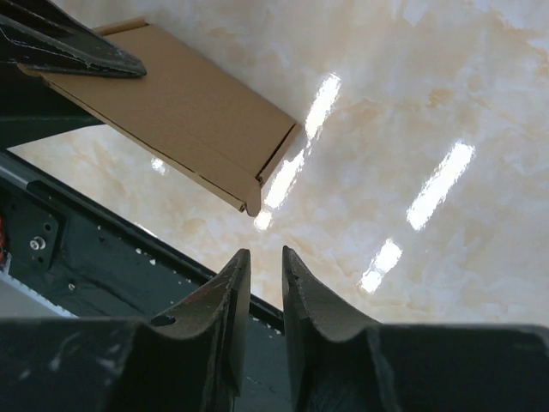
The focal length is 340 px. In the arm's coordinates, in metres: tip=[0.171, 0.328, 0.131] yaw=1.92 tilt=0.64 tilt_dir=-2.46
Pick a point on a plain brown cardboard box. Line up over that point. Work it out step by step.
Plain brown cardboard box: at (187, 112)
Where the gripper would land: (304, 194)
Offset right in the image ≈ -0.057 m
Offset up in the image ≈ 0.060 m
Image right, in the arm's axes = (cos(yaw), sin(yaw)) = (cos(1.92), sin(1.92)) = (-0.342, 0.940)
Image up, in the arm's axes = (-sin(yaw), cos(yaw)) = (-0.940, -0.342)
Move = offset right × image right + offset up × image up = -0.057 × (-0.342, 0.940) + 0.060 × (-0.940, -0.342) = (-0.037, -0.074) m
Goal = tip + move = (0.171, 0.328) + (-0.037, -0.074) = (0.134, 0.254) m
Length of the move = √((-0.037)² + (-0.074)²) = 0.083 m
Lined up before the move (within 0.02 m)? 0.083 ≥ 0.02, so no
